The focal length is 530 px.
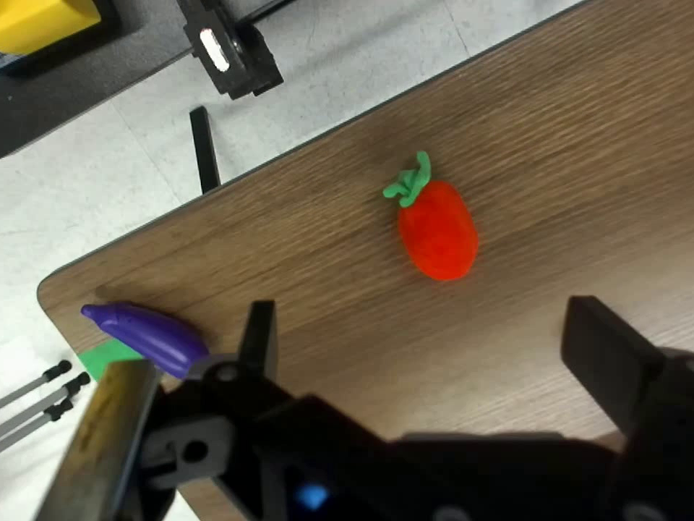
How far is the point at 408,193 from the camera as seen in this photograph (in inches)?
11.99

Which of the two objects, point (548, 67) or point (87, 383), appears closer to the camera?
point (548, 67)

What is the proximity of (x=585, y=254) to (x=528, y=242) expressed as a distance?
40 millimetres

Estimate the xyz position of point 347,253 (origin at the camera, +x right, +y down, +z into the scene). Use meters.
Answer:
(0.000, -0.005, 0.353)

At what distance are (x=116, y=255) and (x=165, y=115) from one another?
73.0 centimetres

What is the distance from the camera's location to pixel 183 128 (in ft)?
3.297

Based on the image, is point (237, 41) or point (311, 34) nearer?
point (237, 41)

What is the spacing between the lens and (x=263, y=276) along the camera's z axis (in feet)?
1.169

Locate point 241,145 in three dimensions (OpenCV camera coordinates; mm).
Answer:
(-200, -218, 998)

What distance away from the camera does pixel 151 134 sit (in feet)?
3.310

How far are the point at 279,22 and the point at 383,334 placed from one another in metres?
0.733

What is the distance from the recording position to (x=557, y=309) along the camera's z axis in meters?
0.375

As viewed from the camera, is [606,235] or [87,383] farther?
[87,383]

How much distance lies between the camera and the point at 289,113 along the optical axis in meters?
0.977

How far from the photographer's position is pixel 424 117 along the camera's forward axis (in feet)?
1.064

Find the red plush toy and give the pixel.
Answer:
(440, 231)

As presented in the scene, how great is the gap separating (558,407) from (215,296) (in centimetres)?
26.7

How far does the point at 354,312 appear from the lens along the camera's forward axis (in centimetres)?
37.0
